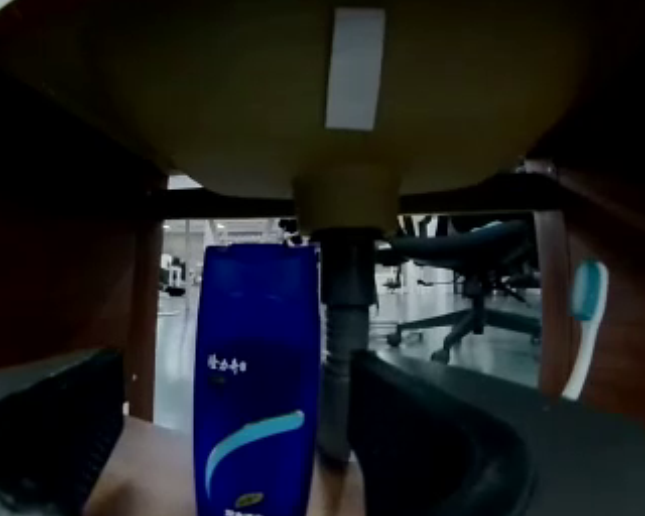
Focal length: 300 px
Is the point at x=254, y=339 further back in the scene than the grey drain pipe at x=341, y=335?

no

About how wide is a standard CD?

About 12 cm

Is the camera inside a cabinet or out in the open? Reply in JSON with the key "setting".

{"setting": "inside a cabinet"}

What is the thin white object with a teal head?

A toothbrush

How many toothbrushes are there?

One

